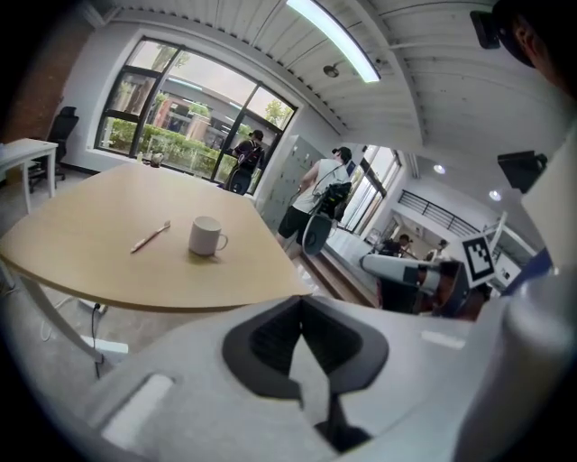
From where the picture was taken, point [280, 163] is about 220.7cm away.
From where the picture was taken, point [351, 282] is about 184.8cm away.
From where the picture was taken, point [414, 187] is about 520.9cm away.
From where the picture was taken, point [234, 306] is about 25.9cm away.
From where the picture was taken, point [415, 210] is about 517.1cm away.
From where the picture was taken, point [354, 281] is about 196.2cm away.
